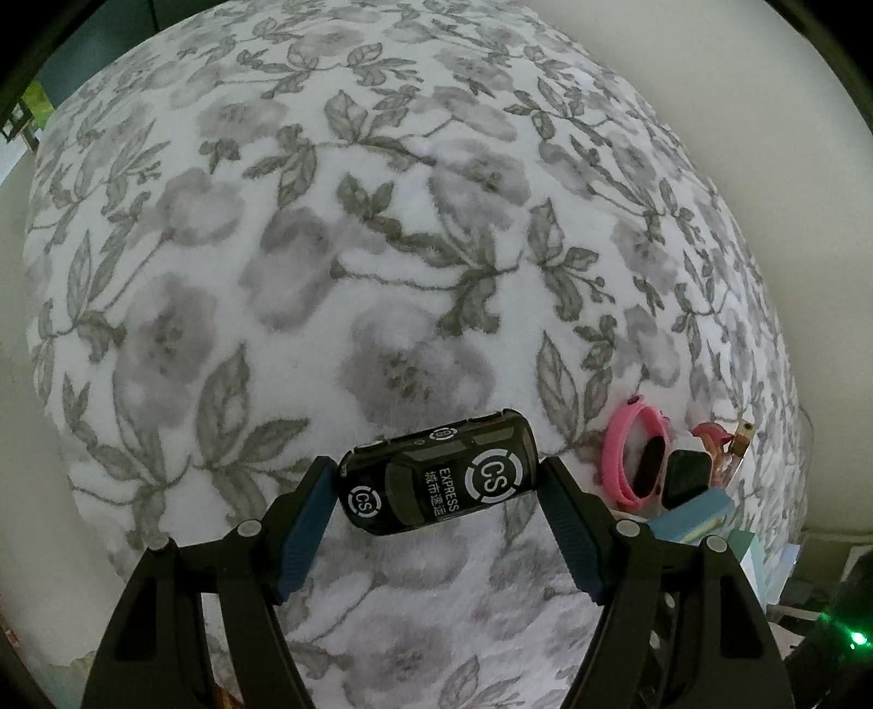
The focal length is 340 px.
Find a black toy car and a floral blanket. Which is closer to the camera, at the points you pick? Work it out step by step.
Black toy car: at (436, 473), depth: about 9.9 cm
Floral blanket: at (381, 245), depth: about 15.5 cm
Compare the depths: 9.9 < 15.5
Closer to the camera: black toy car
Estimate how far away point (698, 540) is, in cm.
12.6
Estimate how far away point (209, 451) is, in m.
0.123
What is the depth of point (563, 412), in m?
0.169
